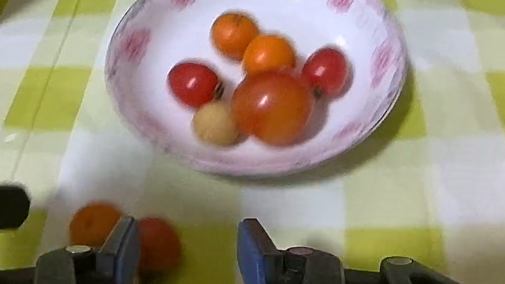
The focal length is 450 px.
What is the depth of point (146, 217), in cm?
22.3
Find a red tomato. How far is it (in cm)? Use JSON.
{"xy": [273, 106], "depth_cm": 22.6}
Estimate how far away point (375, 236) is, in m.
0.216
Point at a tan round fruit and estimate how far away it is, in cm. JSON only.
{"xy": [212, 122], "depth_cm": 24.0}
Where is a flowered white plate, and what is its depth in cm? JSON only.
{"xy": [306, 2], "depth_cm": 30.6}
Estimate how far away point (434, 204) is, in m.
0.218
